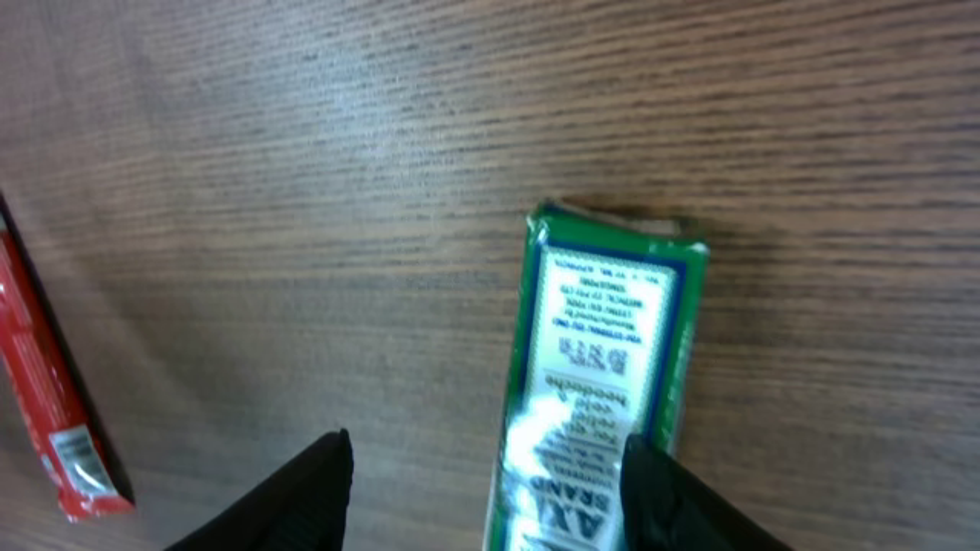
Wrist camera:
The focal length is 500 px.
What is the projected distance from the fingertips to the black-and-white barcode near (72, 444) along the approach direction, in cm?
Roughly 8.0 cm.
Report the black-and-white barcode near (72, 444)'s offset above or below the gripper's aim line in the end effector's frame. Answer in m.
Shift 0.075 m down.
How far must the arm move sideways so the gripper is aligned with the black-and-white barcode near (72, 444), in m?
Around 0.168 m to the left.
